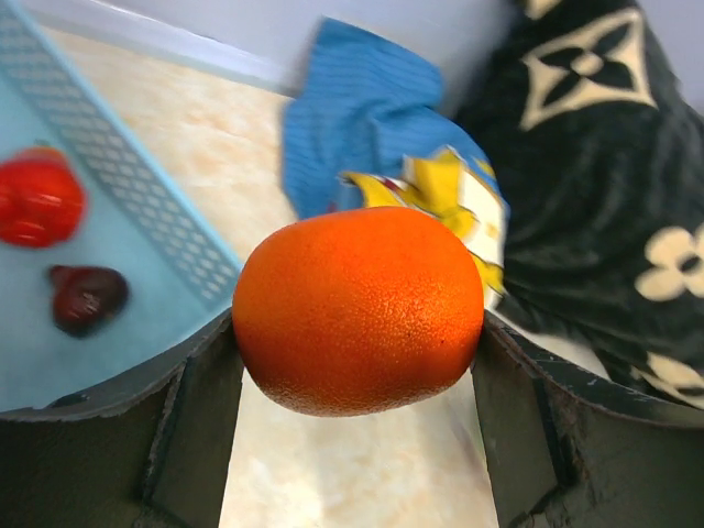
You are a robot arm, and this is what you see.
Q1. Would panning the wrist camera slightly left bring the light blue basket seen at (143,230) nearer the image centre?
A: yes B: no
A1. A

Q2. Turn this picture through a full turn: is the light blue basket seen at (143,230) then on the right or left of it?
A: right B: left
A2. B

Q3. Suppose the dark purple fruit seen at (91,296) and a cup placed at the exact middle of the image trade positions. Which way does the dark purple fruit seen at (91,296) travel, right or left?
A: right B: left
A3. A

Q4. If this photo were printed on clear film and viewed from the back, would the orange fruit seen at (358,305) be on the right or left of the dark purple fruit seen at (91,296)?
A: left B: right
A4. A

